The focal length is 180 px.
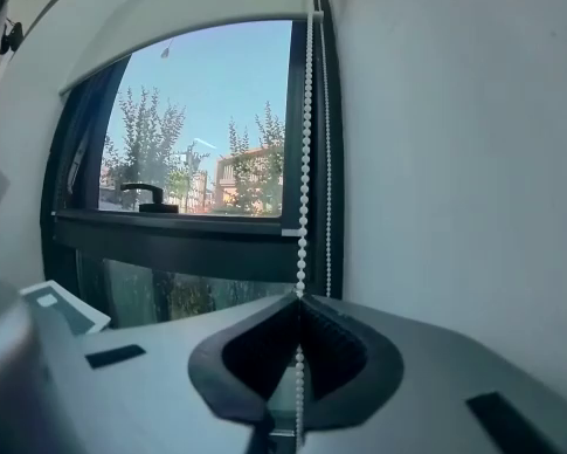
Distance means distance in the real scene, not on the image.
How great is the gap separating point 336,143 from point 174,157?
0.380 m

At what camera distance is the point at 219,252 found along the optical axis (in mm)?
273

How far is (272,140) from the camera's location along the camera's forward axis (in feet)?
1.136

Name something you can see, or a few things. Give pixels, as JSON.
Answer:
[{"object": "white wall", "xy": [489, 171]}, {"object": "window handle", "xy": [158, 207]}]

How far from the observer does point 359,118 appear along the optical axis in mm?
152

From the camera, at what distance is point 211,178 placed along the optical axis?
371 millimetres

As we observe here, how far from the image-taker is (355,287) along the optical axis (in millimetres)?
175

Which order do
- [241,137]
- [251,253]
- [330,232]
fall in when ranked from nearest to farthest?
[330,232], [251,253], [241,137]

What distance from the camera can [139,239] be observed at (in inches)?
11.26

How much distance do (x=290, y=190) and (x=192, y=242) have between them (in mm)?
179

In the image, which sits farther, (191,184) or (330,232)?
(191,184)

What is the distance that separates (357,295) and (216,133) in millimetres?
410

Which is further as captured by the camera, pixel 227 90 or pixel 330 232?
pixel 227 90

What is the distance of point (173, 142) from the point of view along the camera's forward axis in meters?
0.376

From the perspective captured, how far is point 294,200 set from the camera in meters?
0.248

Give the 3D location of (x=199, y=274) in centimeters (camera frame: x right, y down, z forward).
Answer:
(-13.9, 7.9, 28.0)

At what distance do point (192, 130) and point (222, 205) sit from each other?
0.202 m

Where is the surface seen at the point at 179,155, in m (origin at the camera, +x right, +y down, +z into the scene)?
(-0.253, -0.167, 0.377)
